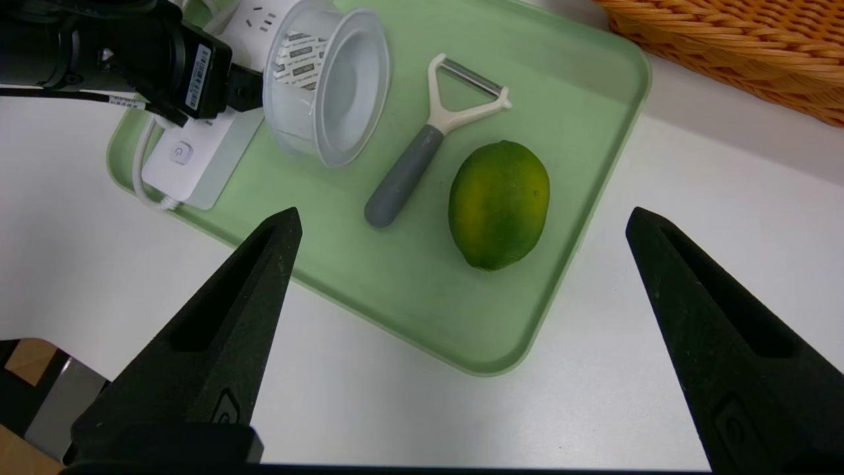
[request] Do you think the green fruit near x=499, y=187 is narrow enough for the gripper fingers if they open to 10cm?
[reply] Yes
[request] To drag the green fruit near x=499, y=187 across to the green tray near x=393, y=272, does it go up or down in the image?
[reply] down
